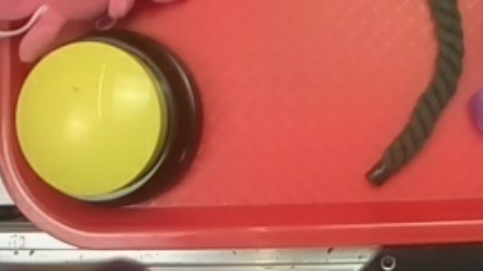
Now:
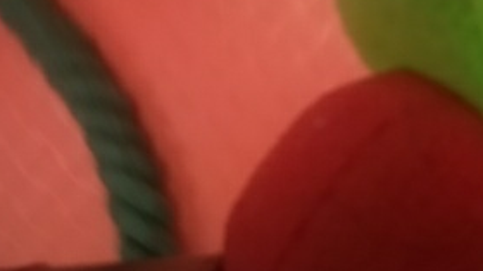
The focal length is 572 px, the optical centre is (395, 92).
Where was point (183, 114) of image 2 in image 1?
out of view
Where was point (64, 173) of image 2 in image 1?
out of view
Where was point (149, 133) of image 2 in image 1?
out of view
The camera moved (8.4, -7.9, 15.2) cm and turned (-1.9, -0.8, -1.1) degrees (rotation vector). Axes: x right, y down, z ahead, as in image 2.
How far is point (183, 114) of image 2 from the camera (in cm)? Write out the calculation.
In image 1: out of view, so can't triangulate
Estimated depth ~ 12.9 cm
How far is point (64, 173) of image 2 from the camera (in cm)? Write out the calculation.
In image 1: out of view, so can't triangulate
Estimated depth ~ 13.0 cm
